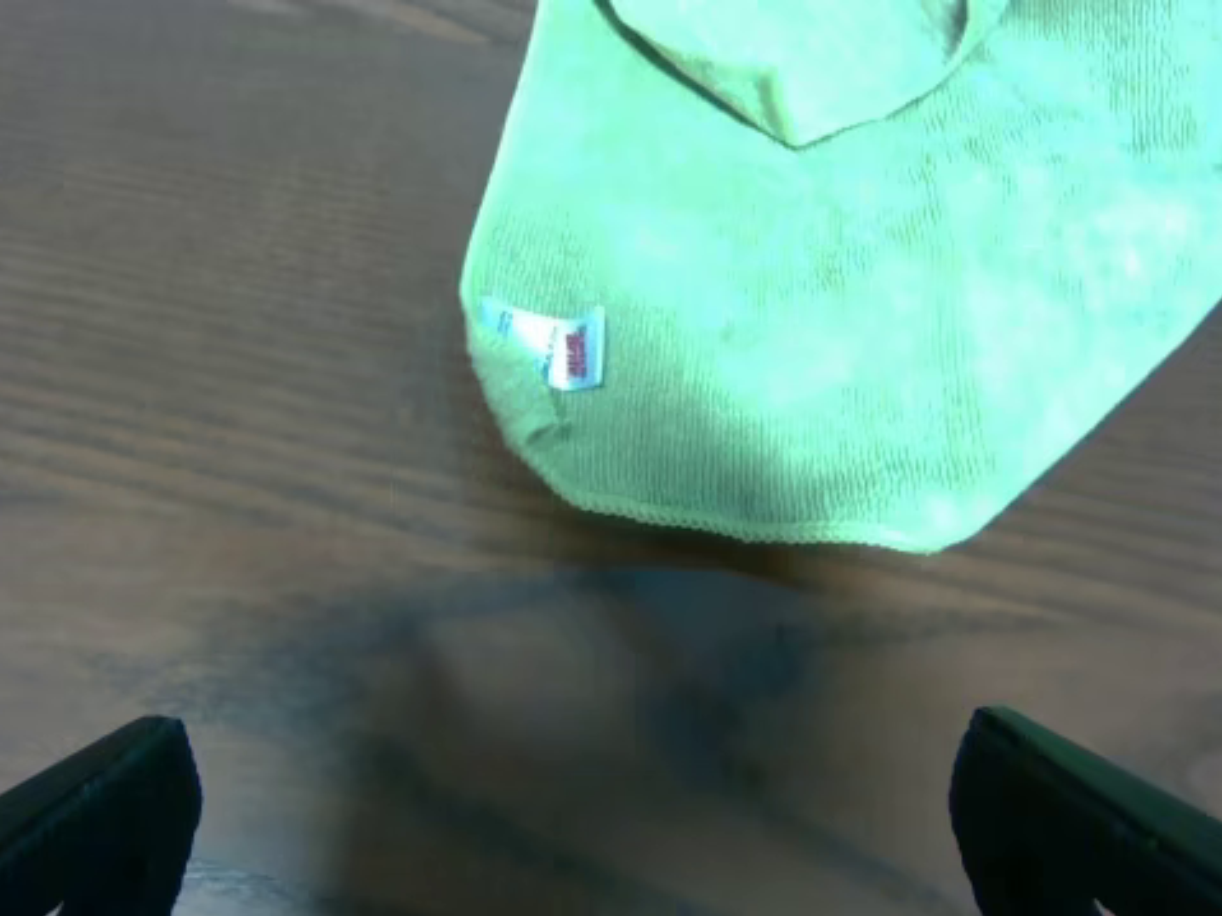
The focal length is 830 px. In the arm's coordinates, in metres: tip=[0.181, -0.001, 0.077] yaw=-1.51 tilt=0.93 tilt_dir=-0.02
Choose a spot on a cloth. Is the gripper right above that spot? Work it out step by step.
Cloth: at (901, 213)
Going straight down, the gripper lands at: (504, 811)
Error right in the picture ≈ 0.113 m
Error up in the picture ≈ 0.170 m
Picture right, in the arm's axes = (cos(yaw), sin(yaw)) = (cos(-1.51), sin(-1.51)) = (0.061, -0.998)
Picture up, in the arm's axes = (-sin(yaw), cos(yaw)) = (0.998, 0.061)
Move = error right × picture right + error up × picture up = 0.113 × (0.061, -0.998) + 0.170 × (0.998, 0.061) = (0.177, -0.102) m
Goal = tip + move = (0.181, -0.001) + (0.177, -0.102) = (0.358, -0.103) m
Distance to move = √(0.177² + (-0.102)²) = 0.204 m
Lined up (within 0.02 m)? 0.204 ≥ 0.02, so no
